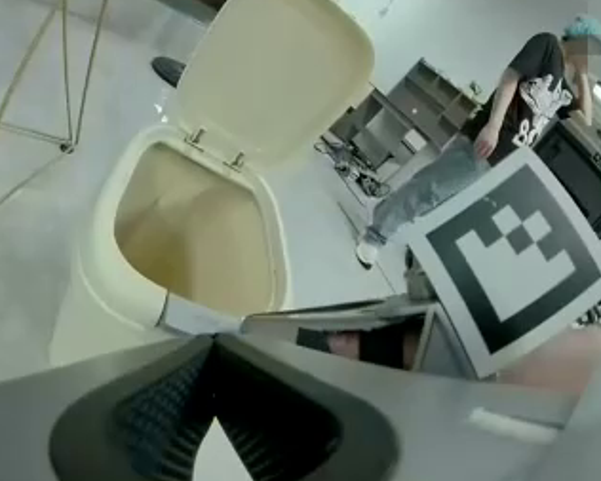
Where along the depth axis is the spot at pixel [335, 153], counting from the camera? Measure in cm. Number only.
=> 266.1
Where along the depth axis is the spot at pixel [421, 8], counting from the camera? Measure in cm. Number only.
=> 272.4
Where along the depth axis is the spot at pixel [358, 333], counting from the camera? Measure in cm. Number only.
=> 14.3
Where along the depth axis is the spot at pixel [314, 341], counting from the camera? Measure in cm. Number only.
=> 15.3
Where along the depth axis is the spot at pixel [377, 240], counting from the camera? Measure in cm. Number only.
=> 165.4
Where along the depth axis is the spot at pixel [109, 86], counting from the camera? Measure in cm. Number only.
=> 88.5
